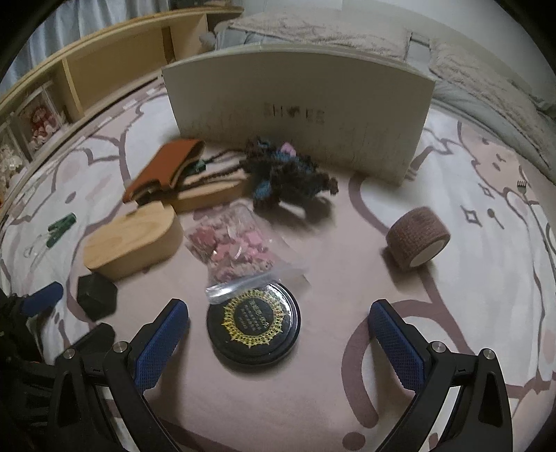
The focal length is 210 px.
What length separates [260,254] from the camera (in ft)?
0.409

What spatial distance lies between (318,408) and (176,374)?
0.260 ft

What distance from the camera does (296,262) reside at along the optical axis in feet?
0.428

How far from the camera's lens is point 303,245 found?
0.468ft

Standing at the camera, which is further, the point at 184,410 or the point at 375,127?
the point at 375,127

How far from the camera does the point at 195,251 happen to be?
143mm

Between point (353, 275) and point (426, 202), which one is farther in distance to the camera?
point (426, 202)

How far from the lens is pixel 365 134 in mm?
164

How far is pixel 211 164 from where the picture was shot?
20.6cm

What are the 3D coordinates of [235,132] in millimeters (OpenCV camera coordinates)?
(-51, -122, 222)

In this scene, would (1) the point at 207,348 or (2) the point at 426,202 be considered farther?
(2) the point at 426,202

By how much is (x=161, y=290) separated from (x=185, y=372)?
57mm

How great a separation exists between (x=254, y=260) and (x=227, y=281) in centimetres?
2.0

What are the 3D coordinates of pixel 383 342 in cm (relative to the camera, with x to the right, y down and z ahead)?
(5.2, 5.1, 8.9)

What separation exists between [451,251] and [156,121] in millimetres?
453

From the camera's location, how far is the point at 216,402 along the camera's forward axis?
0.280 ft

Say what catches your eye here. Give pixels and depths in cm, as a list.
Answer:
- round black tin (254, 323): 9.7 cm
- white box (299, 115): 17.7 cm
- brown tape roll (417, 238): 10.4 cm

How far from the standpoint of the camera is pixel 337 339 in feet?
0.349
